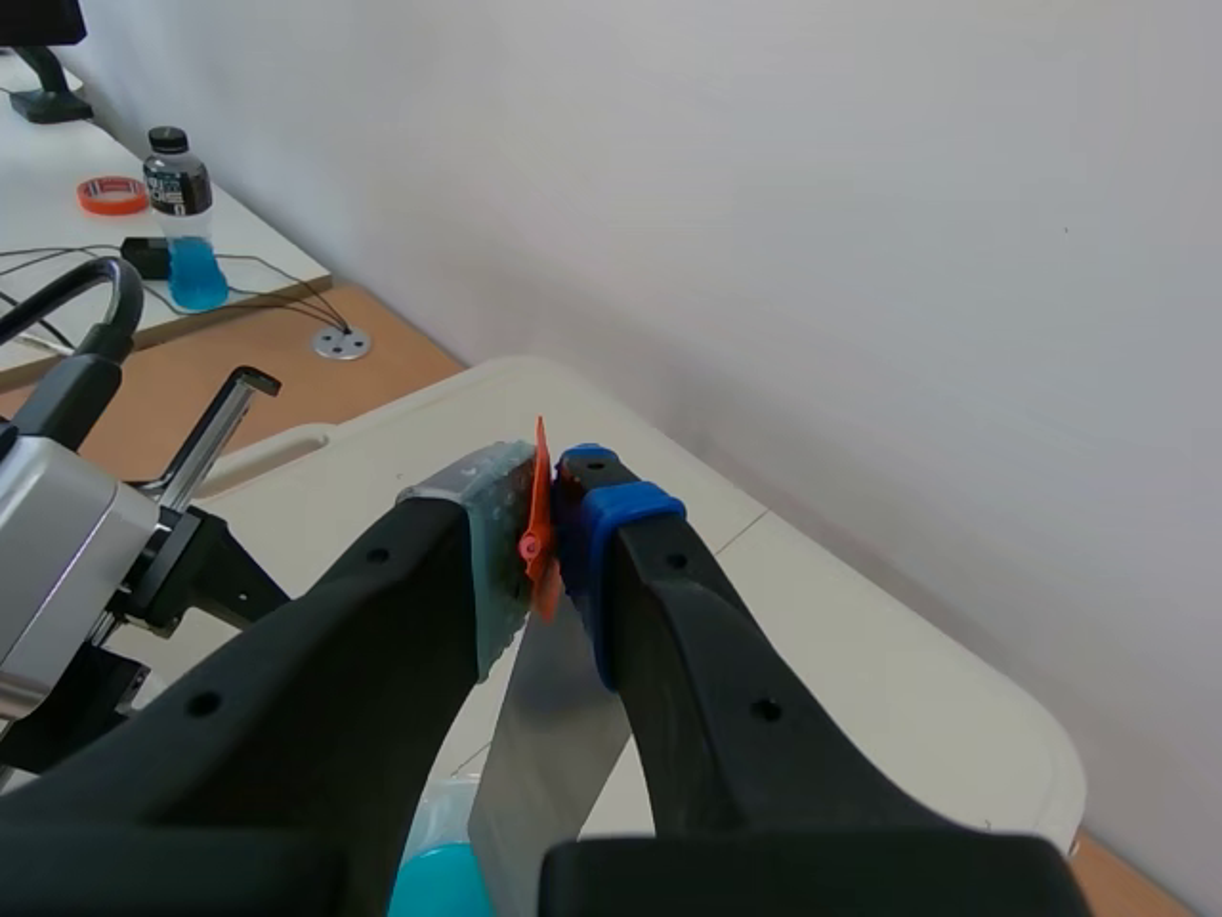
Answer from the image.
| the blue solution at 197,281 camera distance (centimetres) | 95.5 |
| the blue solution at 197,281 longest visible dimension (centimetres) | 9.2 |
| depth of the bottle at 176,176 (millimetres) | 850 |
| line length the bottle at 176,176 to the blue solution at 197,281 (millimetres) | 147 |
